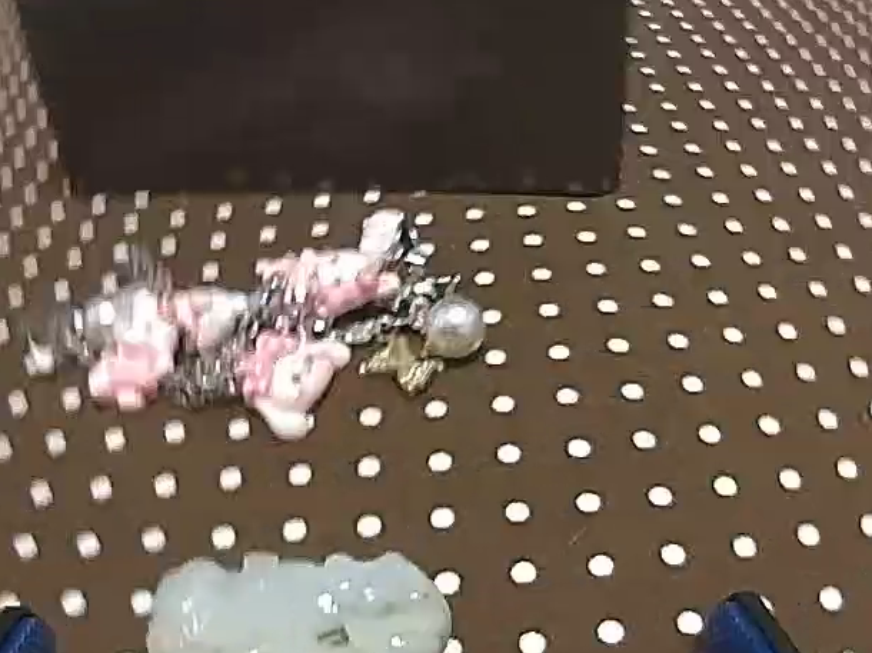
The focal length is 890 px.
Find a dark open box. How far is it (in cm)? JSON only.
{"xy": [342, 33], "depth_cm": 18.1}
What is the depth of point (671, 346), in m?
0.160
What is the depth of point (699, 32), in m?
0.263
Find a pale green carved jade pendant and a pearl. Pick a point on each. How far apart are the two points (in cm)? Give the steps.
Pale green carved jade pendant: pixel (295, 646), depth ≈ 11.5 cm
Pearl: pixel (265, 322), depth ≈ 16.6 cm
Gap in the image plane ≈ 4.8 cm
Depth gap = 16.6 − 11.5 = 5.1 cm
Total distance = √(gap in the image plane² + depth gap²) = √(4.8² + 5.1²) = 7.0 cm
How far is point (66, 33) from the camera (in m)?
0.189
